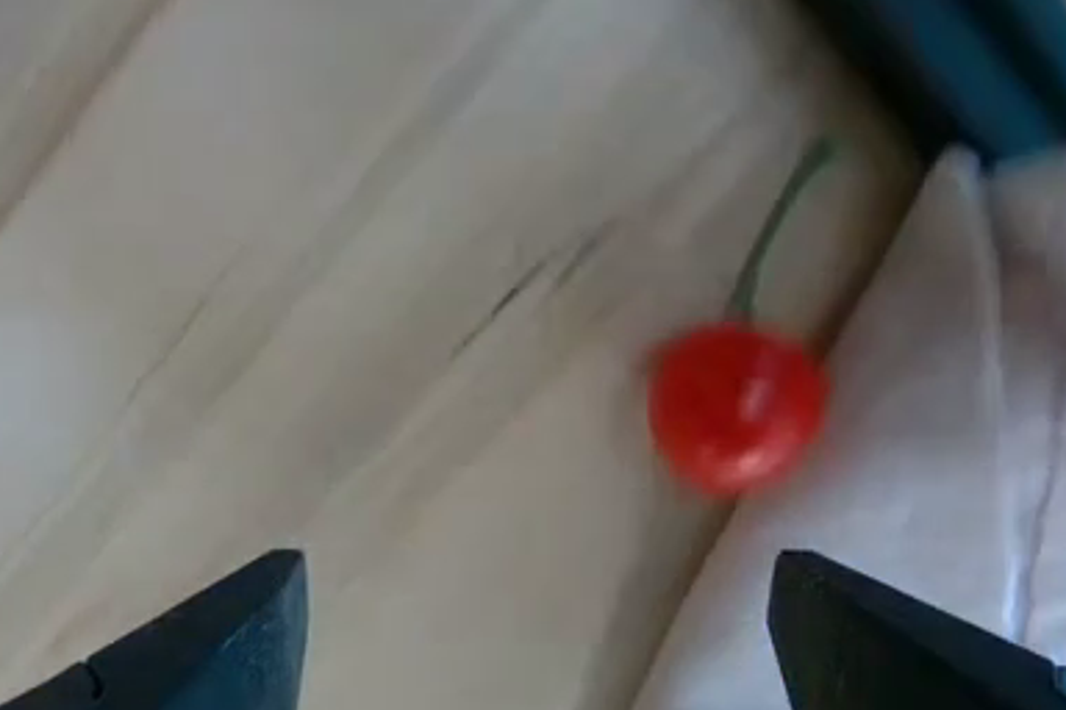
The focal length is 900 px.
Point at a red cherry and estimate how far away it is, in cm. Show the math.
Position in the image: (737, 395)
Endpoints: (705, 492), (759, 332)
Apparent size = sqrt((759 - 705)^2 + (492 - 332)^2) = 169 px
True size ≈ 2.6 cm
Distance from the camera = focal length * true size / apparent size = 900 * 2.6 / 169 = 13.8 cm
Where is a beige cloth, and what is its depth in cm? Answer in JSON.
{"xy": [978, 483], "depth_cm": 12.6}
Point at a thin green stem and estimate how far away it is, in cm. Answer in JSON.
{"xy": [817, 153], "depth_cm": 13.9}
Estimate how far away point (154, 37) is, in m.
0.123
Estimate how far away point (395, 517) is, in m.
0.152
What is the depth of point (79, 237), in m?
0.131
